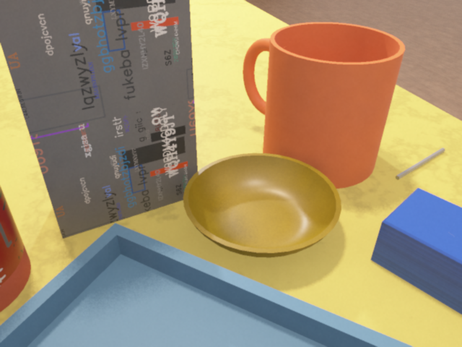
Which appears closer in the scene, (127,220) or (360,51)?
(127,220)

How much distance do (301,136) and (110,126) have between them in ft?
0.406

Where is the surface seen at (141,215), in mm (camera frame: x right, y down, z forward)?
(-58, 27, 267)

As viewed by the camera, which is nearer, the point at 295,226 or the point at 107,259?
the point at 107,259

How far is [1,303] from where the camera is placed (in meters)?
0.205

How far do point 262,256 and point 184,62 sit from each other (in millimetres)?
114

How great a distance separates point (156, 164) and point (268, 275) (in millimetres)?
95

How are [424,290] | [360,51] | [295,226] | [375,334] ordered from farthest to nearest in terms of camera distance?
[360,51] > [295,226] > [424,290] > [375,334]

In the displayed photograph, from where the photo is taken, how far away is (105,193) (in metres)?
0.246

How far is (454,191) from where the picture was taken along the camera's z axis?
29.1 cm

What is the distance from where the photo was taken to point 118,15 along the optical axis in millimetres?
197

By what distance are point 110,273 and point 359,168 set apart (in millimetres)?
179

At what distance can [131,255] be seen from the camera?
0.755 ft

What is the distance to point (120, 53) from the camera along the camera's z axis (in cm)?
20.7

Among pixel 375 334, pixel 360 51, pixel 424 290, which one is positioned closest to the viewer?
pixel 375 334

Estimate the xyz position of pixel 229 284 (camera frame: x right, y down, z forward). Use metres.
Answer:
(-0.001, 0.054, 0.200)

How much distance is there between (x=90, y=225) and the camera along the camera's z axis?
9.95 inches

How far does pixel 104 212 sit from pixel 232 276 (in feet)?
0.320

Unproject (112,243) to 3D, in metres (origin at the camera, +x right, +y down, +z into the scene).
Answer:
(-0.065, 0.038, 0.225)

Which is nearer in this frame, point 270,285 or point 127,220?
point 270,285

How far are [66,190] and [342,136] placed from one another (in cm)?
17.3

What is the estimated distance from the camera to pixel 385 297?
0.708ft

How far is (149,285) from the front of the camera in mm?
217
